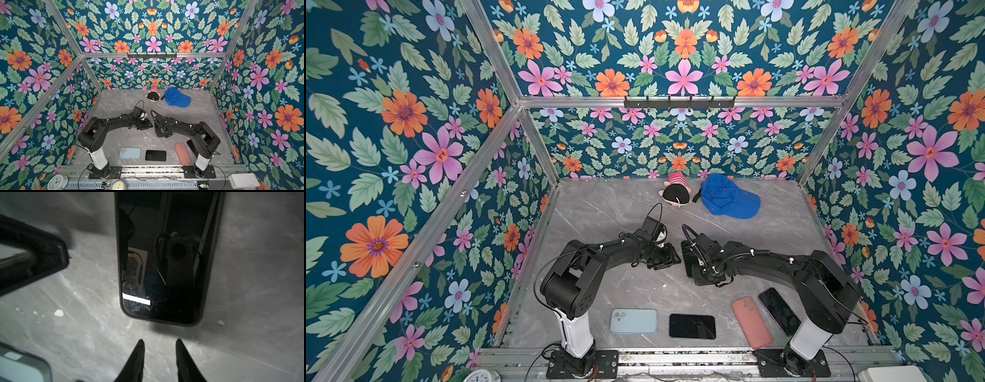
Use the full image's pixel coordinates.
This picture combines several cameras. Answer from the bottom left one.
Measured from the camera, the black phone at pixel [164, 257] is 8.9 centimetres away.
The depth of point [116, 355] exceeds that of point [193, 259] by 3.9 centimetres.
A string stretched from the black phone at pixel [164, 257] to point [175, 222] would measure 2.6 centimetres.
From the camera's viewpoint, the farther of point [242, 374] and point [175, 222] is point [242, 374].
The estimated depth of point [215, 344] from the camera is 10.1 centimetres.
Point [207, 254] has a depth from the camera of 8.4 centimetres.
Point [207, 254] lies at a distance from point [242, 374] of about 11.5 centimetres.
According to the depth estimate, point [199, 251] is 8.4 centimetres from the camera.
